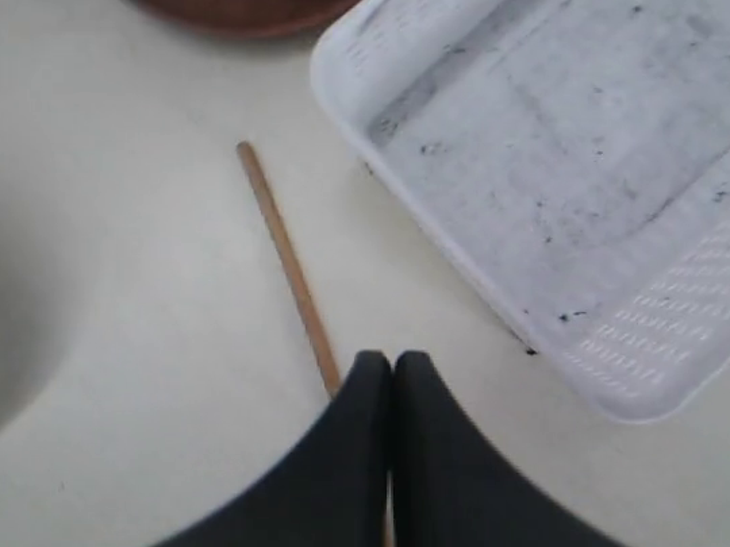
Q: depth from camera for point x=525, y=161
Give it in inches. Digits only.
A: 11.1
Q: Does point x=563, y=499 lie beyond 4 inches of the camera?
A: Yes.
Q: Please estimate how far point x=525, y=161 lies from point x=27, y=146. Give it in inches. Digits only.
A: 8.4
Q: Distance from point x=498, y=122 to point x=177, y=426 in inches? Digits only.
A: 7.3
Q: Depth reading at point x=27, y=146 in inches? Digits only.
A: 11.3
